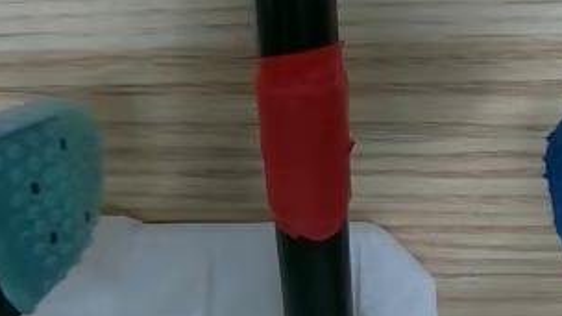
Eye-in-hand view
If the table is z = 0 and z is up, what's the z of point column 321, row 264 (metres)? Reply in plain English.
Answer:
It's 0.032 m up.
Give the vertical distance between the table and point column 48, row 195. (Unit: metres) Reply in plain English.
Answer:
Its height is 0.033 m.
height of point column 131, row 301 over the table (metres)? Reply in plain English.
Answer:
It's 0.017 m up.
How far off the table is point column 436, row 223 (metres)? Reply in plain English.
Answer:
Its height is 0.000 m.
